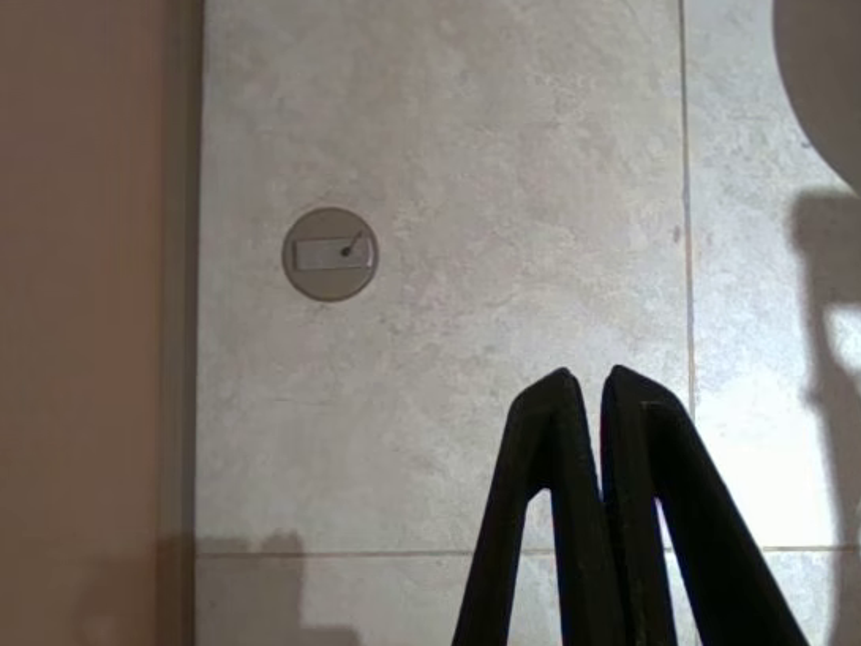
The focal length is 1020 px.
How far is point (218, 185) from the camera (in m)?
0.640
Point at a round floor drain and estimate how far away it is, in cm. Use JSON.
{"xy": [327, 247], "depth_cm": 63.5}
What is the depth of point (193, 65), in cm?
63.3
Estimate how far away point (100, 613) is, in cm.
50.7
